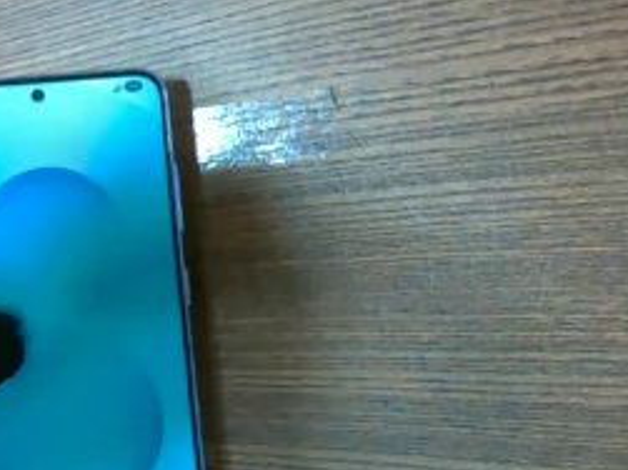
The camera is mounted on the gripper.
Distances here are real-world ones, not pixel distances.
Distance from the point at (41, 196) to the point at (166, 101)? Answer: 4.2 cm
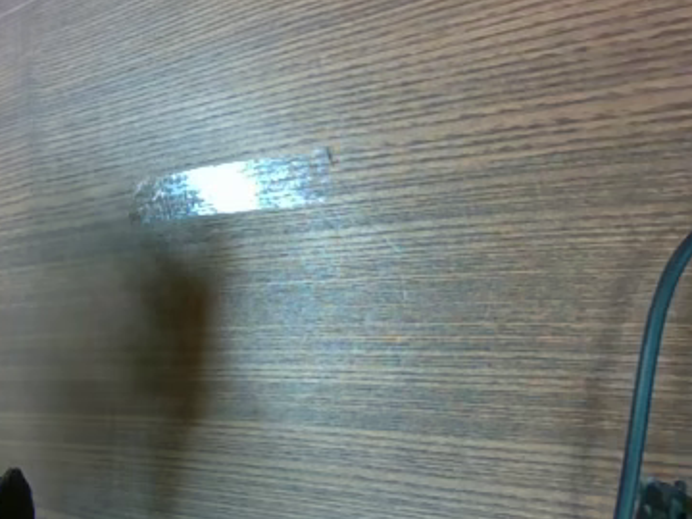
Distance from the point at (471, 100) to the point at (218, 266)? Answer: 10.4 cm
